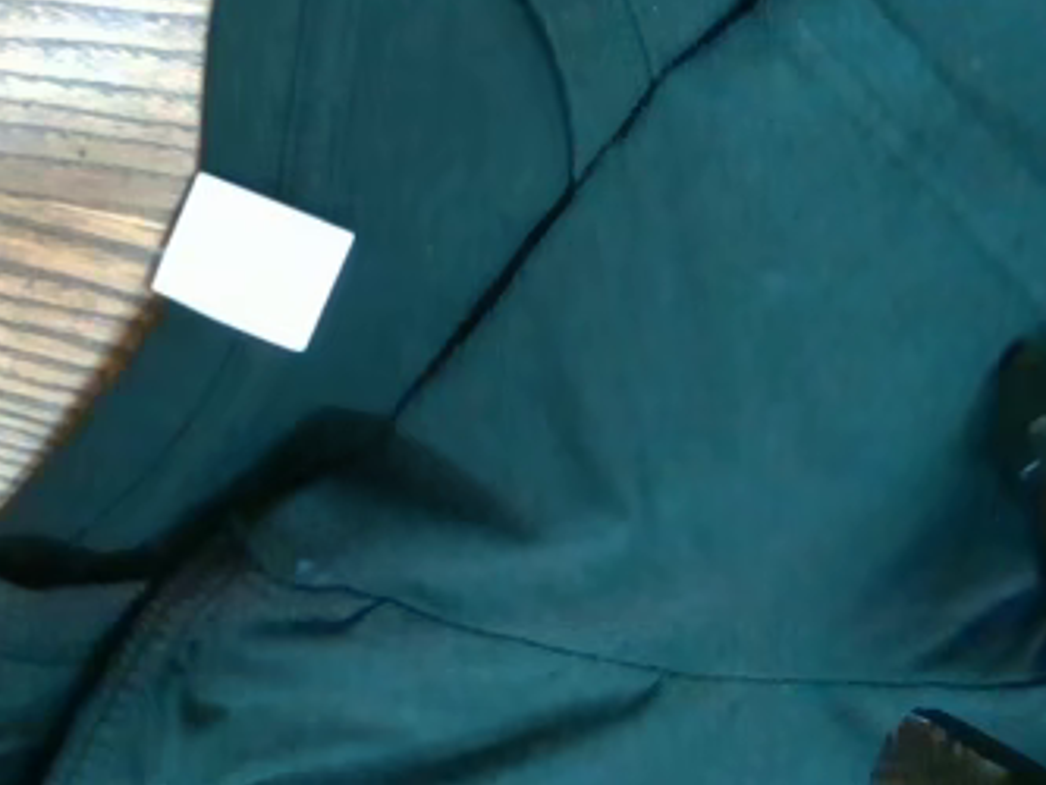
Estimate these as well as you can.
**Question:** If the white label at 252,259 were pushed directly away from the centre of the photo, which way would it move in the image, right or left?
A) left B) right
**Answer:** A

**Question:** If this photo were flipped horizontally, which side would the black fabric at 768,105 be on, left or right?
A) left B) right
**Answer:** A

